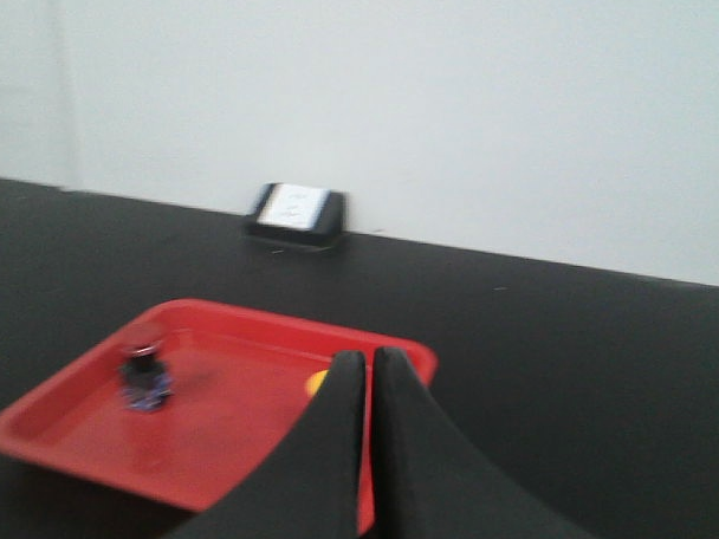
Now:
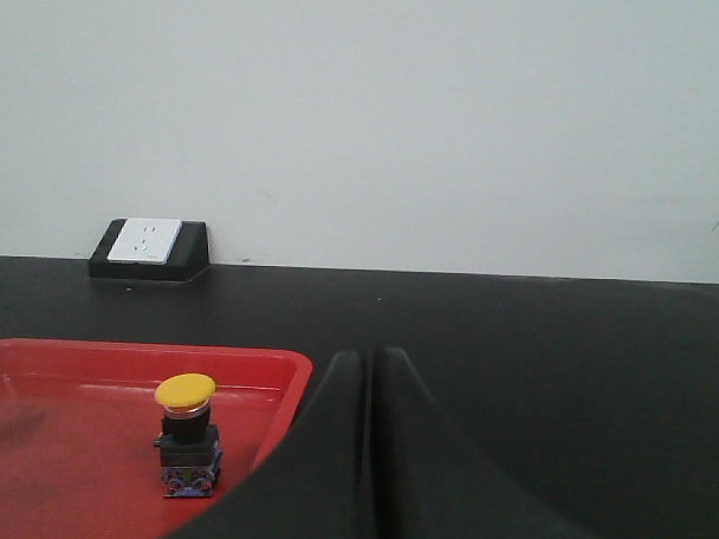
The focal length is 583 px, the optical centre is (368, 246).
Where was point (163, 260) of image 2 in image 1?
[310, 227]
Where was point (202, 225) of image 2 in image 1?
[344, 194]
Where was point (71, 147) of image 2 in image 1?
[234, 114]
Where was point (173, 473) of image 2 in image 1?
hidden
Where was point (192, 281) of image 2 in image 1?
[330, 248]
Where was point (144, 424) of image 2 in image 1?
[293, 393]
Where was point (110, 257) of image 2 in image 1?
[264, 219]
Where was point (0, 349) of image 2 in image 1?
[181, 309]
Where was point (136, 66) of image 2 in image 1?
[295, 44]
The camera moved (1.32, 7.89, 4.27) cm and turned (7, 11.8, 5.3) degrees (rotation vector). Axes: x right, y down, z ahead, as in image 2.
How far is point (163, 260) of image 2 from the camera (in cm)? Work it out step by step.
Match in image 1: (310, 227)
Lens distortion: small
Without the rotation = (310, 227) rotated by (-7, -11.8, -5.3) degrees = (186, 311)
Shift in y = 311 - 260 = 51 px
Pixels from centre = 311 - 246 = 65 px
Depth = (focal length * move down - pixels from centre * move ahead) / shift = (583 * 7.89 - 65 * 4.27) / 51 = (4599.87 - 277.55) / 51 = 4322.32 / 51 = 84.8 cm
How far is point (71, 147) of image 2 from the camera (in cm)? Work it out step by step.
Match in image 1: (234, 114)
Lens distortion: small
Without the rotation = (234, 114) rotated by (-7, -11.8, -5.3) degrees = (94, 200)
Shift in y = 200 - 147 = 53 px
Pixels from centre = 200 - 246 = -46 px
Depth = (focal length * move down - pixels from centre * move ahead) / shift = (583 * 7.89 - (-46) * 4.27) / 53 = (4599.87 - (-196.42)) / 53 = 4796.29 / 53 = 90.5 cm
